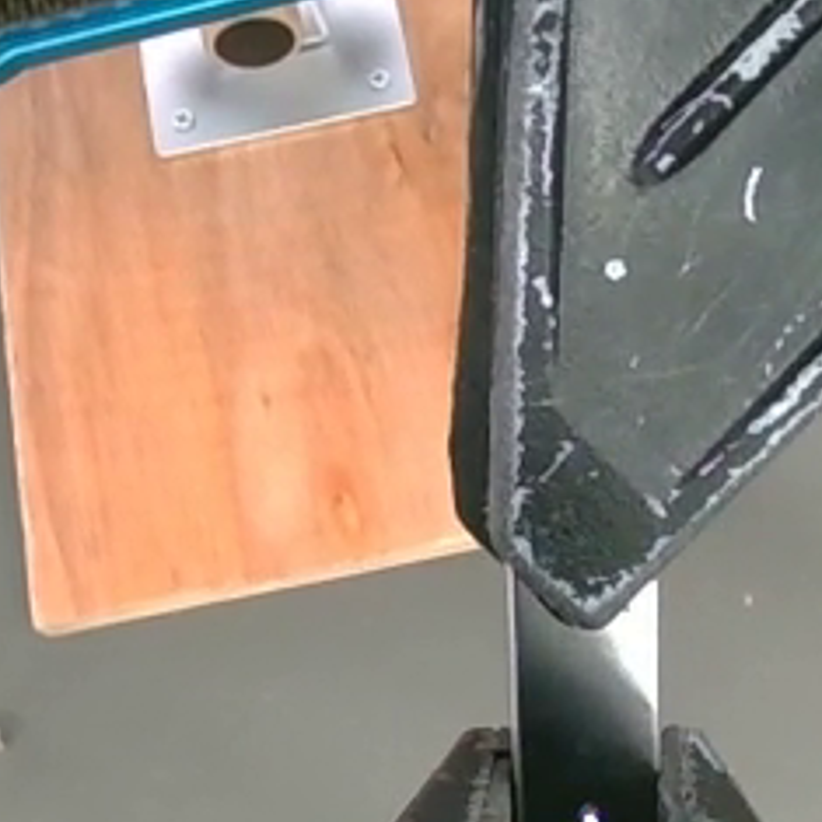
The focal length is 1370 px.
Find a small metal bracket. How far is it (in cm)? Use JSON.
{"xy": [344, 61], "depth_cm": 51.6}
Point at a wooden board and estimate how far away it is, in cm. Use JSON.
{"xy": [229, 316], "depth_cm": 49.5}
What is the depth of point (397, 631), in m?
0.474
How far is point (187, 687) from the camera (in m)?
0.472
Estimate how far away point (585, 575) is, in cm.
11.3
